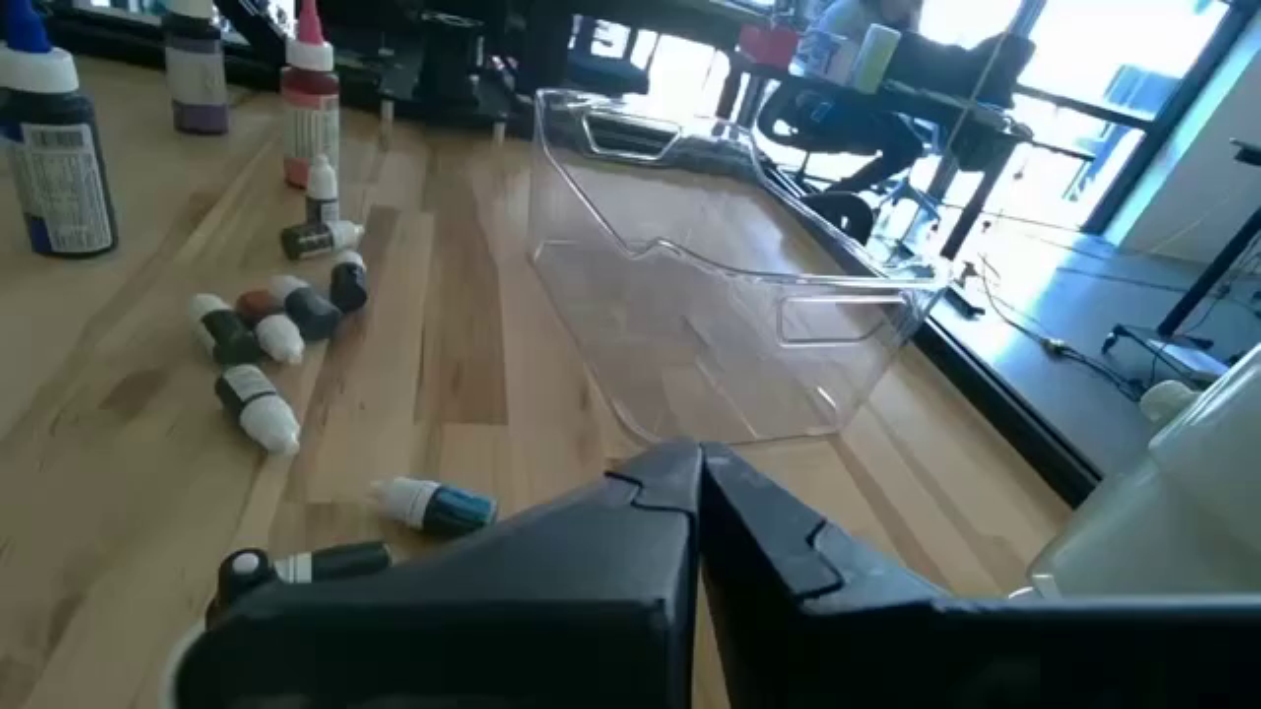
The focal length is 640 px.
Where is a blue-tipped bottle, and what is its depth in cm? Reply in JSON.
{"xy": [50, 130], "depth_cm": 28.8}
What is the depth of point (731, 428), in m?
0.336
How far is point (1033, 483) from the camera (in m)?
0.379
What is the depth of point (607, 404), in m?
0.334
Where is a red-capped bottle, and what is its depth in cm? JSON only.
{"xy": [308, 79], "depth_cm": 41.4}
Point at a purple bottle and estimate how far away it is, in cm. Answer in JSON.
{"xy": [190, 32], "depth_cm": 43.9}
